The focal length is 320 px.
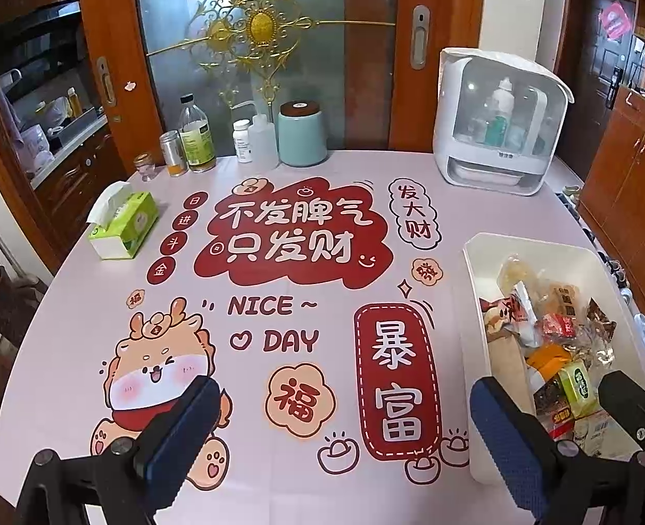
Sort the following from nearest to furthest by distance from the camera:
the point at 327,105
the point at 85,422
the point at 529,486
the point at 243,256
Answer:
the point at 529,486 → the point at 85,422 → the point at 243,256 → the point at 327,105

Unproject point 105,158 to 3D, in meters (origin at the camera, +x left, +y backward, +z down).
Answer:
(1.256, -1.460, -0.628)

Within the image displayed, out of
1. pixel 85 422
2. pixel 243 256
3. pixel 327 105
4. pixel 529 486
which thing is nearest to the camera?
pixel 529 486

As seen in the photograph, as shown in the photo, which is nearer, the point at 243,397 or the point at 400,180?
the point at 243,397

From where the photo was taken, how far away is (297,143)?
665mm

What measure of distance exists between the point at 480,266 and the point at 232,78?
690mm

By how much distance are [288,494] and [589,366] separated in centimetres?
38.6

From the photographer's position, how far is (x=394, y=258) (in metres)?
0.491

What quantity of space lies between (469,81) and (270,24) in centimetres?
44.2

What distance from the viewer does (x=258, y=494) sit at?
0.858 feet

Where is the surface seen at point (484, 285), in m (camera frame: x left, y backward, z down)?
(-0.243, -0.437, 0.031)

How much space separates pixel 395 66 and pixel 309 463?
0.769 m

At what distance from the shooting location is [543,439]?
0.203 ft

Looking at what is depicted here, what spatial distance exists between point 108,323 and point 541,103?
0.865 meters

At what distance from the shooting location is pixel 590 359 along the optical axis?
0.906 feet

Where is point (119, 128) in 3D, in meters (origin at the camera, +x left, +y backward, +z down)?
(0.590, -0.731, -0.402)

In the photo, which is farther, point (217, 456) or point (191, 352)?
point (191, 352)

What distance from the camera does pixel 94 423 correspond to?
1.013 feet

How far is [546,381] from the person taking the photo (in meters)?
0.267

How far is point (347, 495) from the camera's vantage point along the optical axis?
0.260 meters

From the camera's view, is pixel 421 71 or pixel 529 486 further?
pixel 421 71

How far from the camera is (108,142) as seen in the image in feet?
4.815

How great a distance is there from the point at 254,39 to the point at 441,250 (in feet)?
2.020
